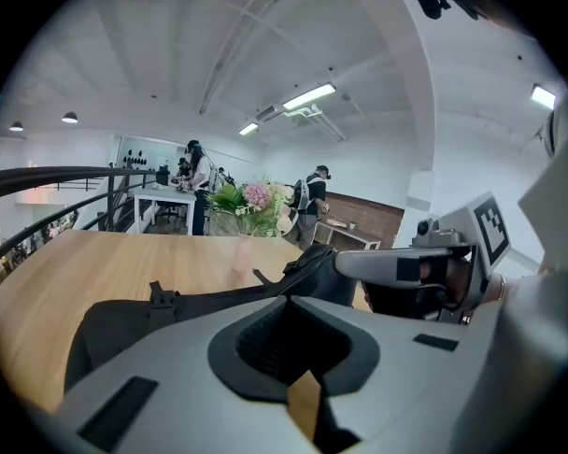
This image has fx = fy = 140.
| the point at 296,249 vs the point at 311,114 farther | the point at 311,114 |
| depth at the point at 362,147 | 2.67 m |
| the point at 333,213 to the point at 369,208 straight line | 0.87 m |
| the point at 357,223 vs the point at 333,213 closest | the point at 357,223 |
